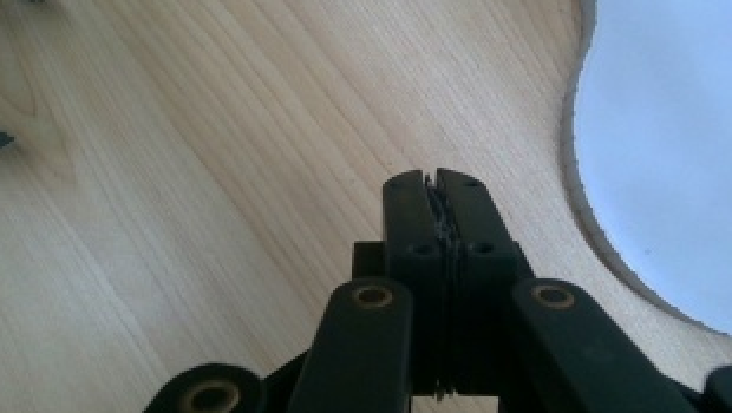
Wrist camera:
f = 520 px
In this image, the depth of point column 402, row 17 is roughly twenty-three centimetres.
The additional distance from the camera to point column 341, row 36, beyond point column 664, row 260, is three centimetres.
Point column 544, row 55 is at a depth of twenty-two centimetres.
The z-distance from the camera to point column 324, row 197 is twenty-three centimetres.
